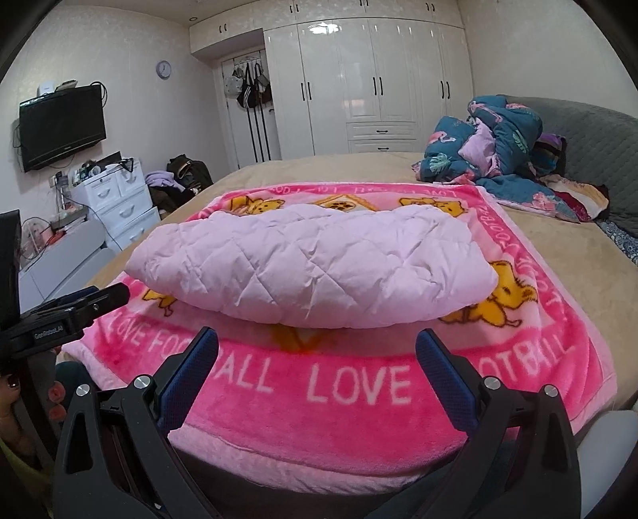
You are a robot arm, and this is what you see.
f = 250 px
Input: is point x=343, y=374 behind the wardrobe seen at x=367, y=79 depth-wise
Output: No
Input: Report the point-to-point distance between point x=136, y=362 and the wardrobe seen at x=367, y=79. (in inches) Roughly is fine. Answer in a sentence.
Output: A straight line from point x=136, y=362 to the wardrobe seen at x=367, y=79 would be 116 inches long.
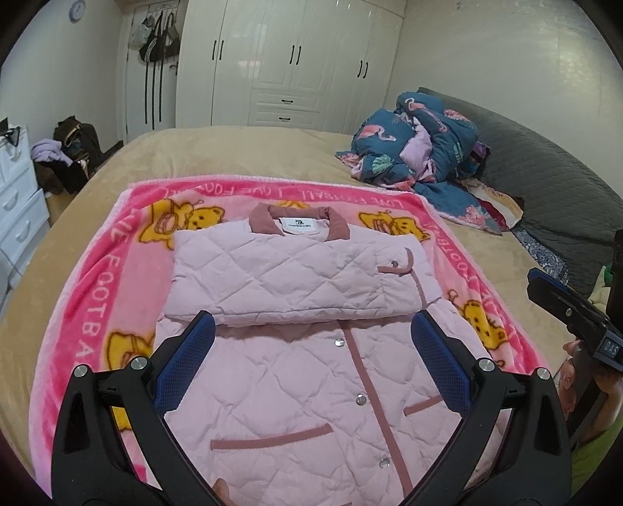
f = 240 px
Input: is the tan bed seen at x=234, y=155 behind the pink quilted jacket seen at x=296, y=374 depth-wise
Output: Yes
Input: Report the point-to-point distance between the tan bed seen at x=234, y=155 and the pink quilted jacket seen at x=296, y=374. (in inches) Roughly is fine. Answer in a sentence.
Output: A straight line from the tan bed seen at x=234, y=155 to the pink quilted jacket seen at x=296, y=374 would be 38 inches long.
